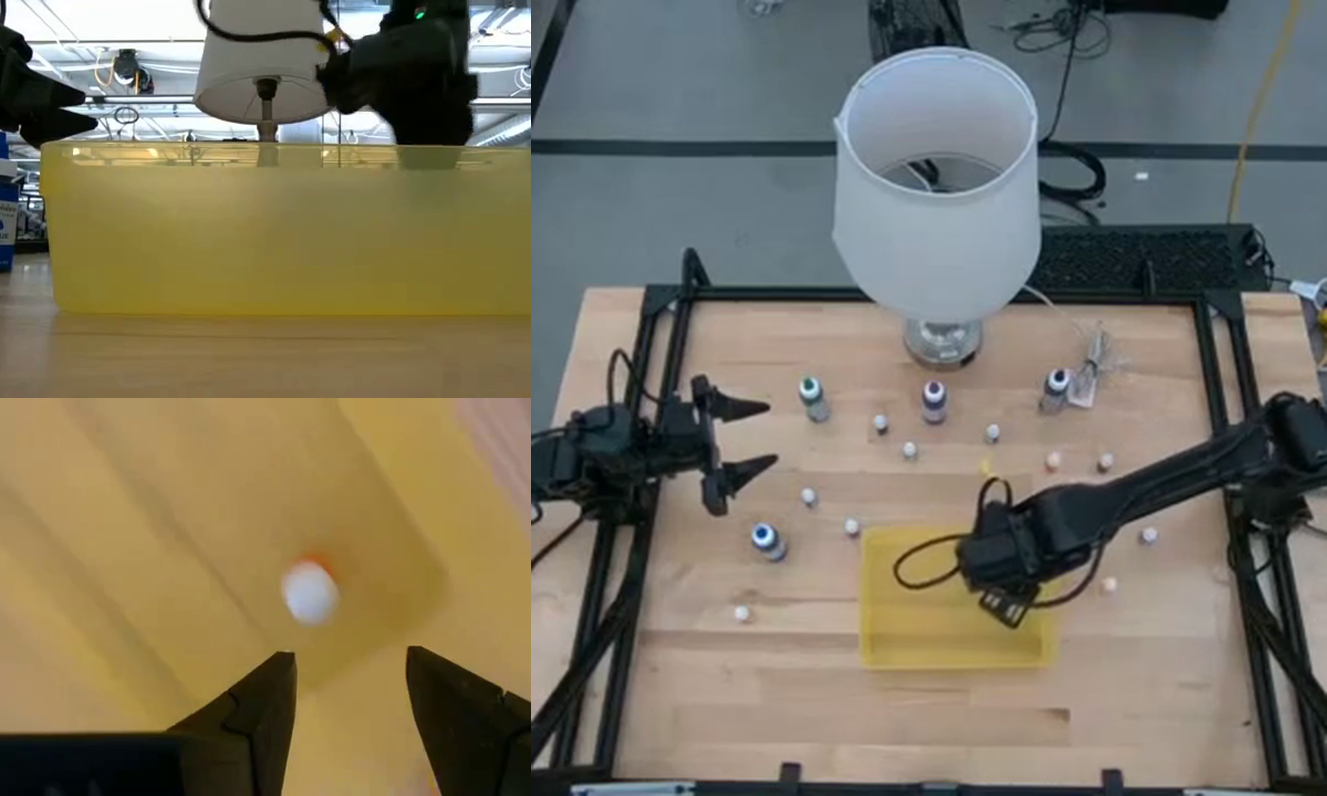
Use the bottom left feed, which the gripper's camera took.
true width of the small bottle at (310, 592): 0.021 m
